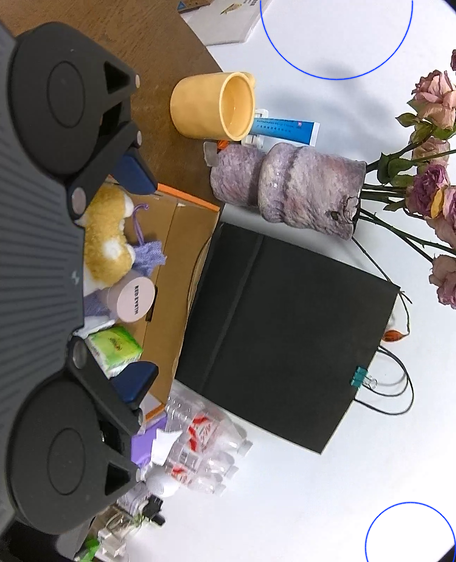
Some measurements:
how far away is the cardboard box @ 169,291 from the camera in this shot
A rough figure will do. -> 0.38 meters
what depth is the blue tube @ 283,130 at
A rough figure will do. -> 0.38 meters
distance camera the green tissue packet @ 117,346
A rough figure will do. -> 0.31 meters
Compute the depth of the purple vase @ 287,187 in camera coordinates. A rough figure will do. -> 0.34 meters
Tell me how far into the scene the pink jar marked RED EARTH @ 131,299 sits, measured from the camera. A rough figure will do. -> 0.28 meters
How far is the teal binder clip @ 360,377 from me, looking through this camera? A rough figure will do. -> 0.29 meters
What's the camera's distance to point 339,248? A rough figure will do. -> 0.42 meters
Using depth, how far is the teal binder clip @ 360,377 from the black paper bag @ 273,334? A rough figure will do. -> 0.13 meters
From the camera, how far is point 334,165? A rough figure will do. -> 0.31 meters
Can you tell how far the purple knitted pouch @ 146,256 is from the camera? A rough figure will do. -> 0.31 meters
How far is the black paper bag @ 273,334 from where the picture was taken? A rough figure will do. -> 0.34 meters
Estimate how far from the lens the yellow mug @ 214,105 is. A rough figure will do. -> 0.25 meters
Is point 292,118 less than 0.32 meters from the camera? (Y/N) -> N
